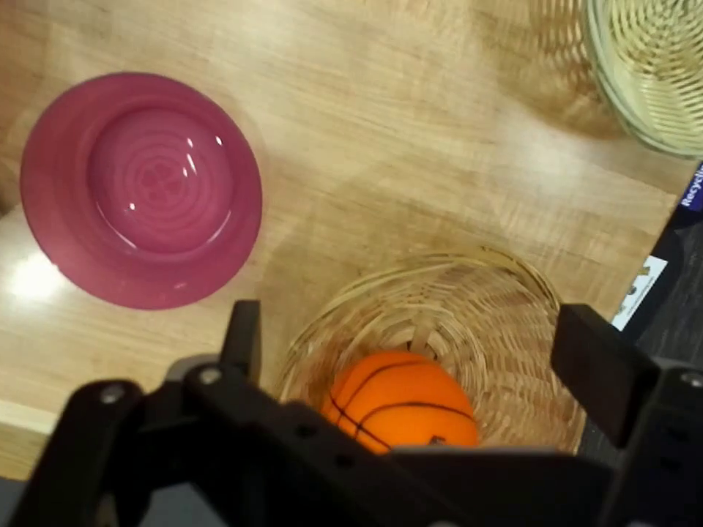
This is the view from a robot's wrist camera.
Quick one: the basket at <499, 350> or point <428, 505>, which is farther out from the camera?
basket at <499, 350>
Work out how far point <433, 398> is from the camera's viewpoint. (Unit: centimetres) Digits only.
29.0
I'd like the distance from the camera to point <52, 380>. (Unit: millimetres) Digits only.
342
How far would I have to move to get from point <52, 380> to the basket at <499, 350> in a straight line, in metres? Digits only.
0.290
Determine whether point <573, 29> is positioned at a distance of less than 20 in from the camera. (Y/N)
Y
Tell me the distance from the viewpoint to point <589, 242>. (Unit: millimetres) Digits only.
347
